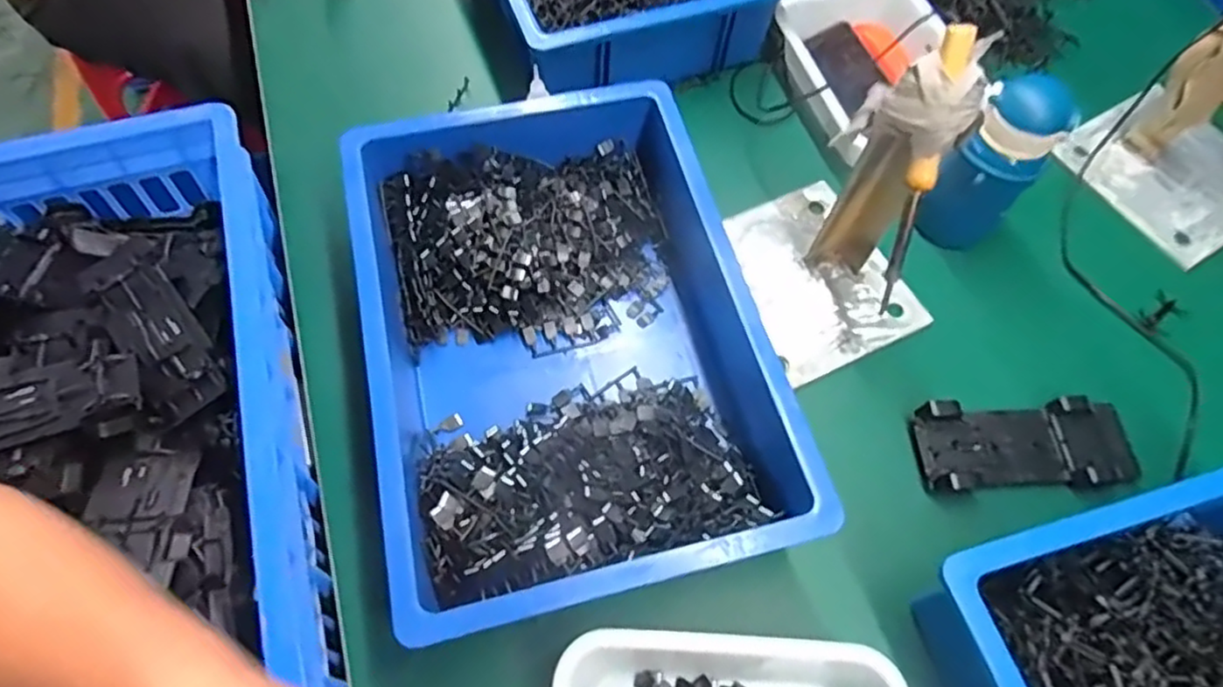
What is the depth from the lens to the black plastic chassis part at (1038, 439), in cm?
59.7
